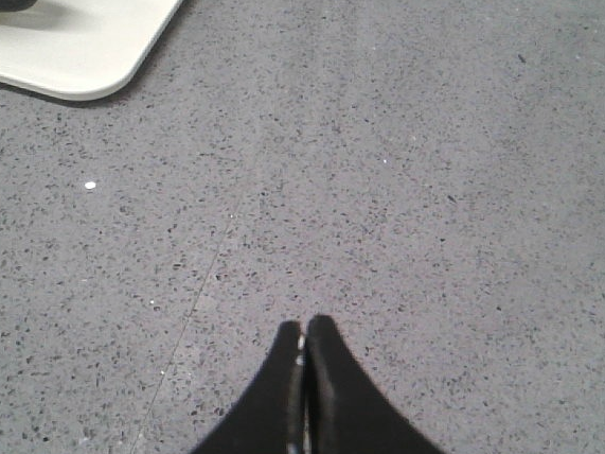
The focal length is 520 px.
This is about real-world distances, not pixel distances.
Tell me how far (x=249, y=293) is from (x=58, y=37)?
0.22m

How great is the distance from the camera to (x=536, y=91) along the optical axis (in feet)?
1.30

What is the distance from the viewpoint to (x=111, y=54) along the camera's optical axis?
0.34 meters

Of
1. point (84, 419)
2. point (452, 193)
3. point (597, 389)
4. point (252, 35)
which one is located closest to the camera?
point (84, 419)

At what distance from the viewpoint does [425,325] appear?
10.71 inches

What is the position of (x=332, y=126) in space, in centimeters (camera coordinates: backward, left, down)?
(-34.3, -2.0, -6.6)

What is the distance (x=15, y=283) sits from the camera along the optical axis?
250mm

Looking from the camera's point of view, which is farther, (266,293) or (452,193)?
(452,193)

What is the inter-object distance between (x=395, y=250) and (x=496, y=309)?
0.201ft

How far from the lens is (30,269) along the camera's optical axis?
255 millimetres

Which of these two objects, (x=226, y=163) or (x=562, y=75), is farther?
(x=562, y=75)

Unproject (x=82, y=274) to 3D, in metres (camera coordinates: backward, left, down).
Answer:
(-0.258, 0.108, 0.023)

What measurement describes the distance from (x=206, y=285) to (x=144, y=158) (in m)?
0.09

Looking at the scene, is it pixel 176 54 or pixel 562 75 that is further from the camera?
pixel 562 75

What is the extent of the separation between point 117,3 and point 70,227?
192 millimetres

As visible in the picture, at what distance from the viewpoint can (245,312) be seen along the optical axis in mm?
260

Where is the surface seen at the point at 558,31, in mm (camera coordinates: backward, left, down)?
(-450, -221, -169)

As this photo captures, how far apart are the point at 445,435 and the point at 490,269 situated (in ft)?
0.32

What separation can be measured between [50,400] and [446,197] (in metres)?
0.24

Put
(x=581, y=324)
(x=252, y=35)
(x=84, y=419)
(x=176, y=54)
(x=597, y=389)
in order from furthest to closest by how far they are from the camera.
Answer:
(x=252, y=35)
(x=176, y=54)
(x=581, y=324)
(x=597, y=389)
(x=84, y=419)

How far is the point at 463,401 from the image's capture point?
252 mm

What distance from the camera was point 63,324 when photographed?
0.799 ft

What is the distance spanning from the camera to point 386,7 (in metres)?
0.43
